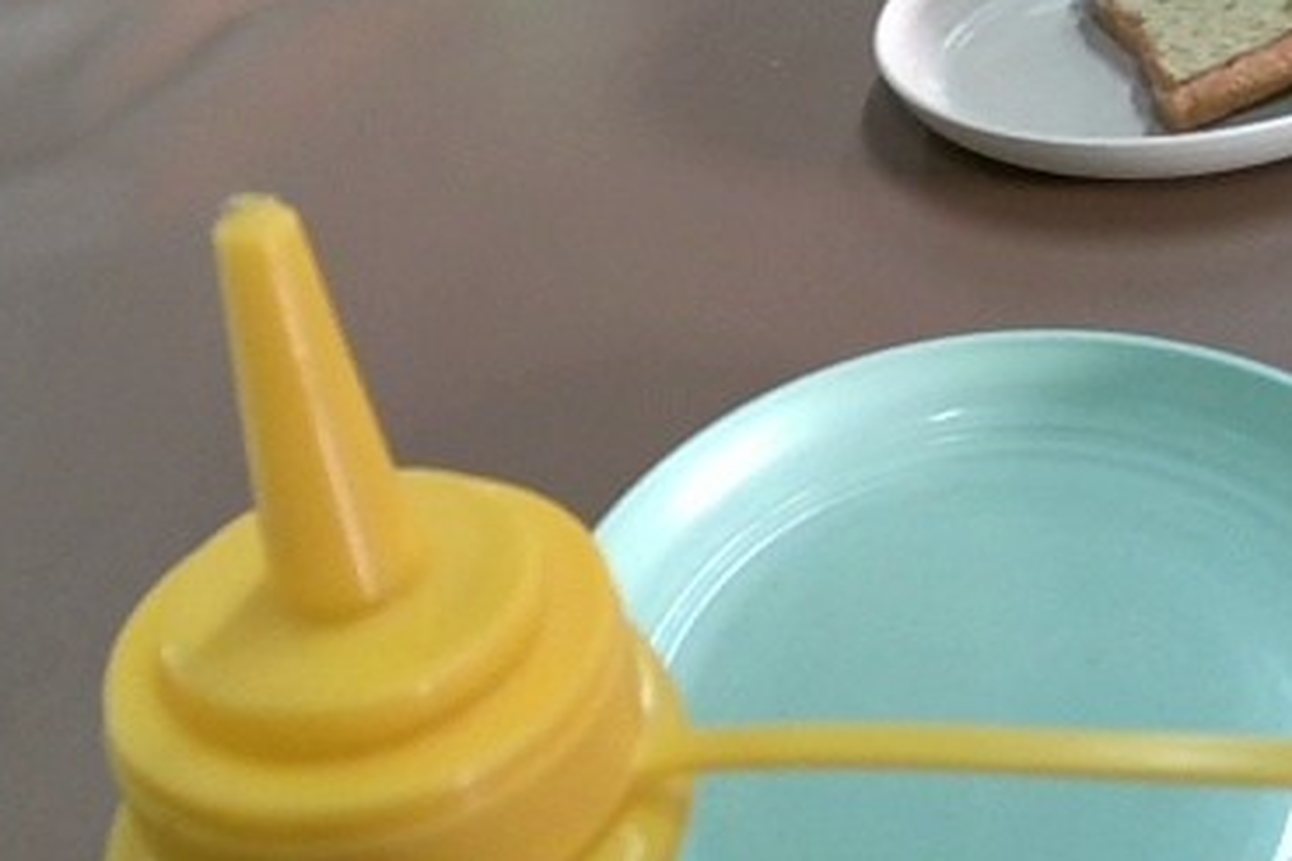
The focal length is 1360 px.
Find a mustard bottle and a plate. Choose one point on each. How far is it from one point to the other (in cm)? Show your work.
Mustard bottle: pixel (390, 848), depth ≈ 9.1 cm
Plate: pixel (1006, 526), depth ≈ 31.8 cm
Offset across the image ≈ 11.1 cm
Depth offset = 31.8 - 9.1 = 22.7 cm
Total distance = sqrt(offset across the image^2 + depth offset^2) = sqrt(11.1^2 + 22.7^2) = 25.3 cm
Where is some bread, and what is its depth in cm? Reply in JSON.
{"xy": [1223, 36], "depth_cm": 42.2}
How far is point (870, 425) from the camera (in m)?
0.34
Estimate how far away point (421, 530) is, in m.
0.10
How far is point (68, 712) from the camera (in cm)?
37.1
